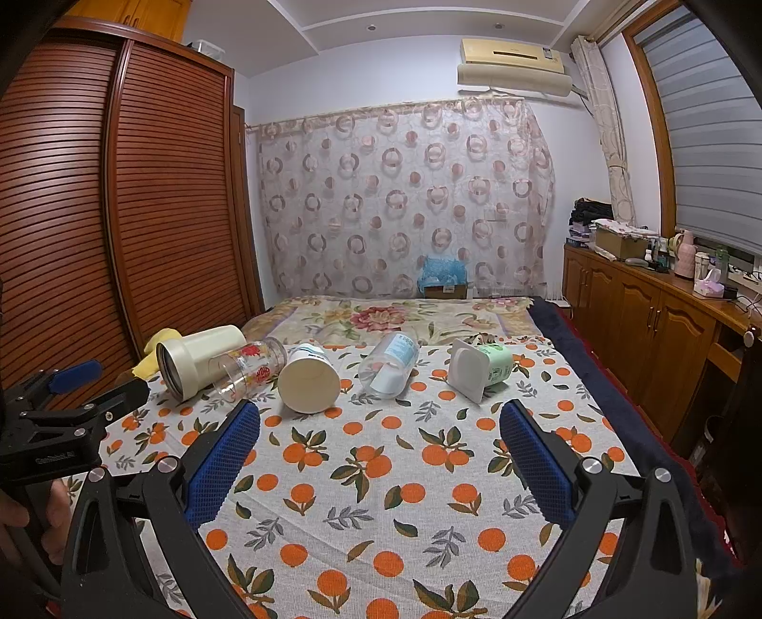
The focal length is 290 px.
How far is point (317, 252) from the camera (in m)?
2.30
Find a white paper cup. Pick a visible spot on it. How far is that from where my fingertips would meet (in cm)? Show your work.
Where the fingertips would meet: pixel (381, 402), depth: about 12.9 cm
White paper cup: pixel (308, 381), depth: about 31.9 cm
Ahead = object depth - fingertip depth = 31.9 - 12.9 = 19.0 cm
Right of the fingertips: about -8.1 cm
Down from the fingertips: about 3.1 cm
Distance = sqrt(ahead^2 + right^2 + down^2) = sqrt(19.0^2 + (-8.1)^2 + 3.1^2) = 20.9 cm
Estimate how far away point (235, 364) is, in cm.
34.2
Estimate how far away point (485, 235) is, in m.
2.03
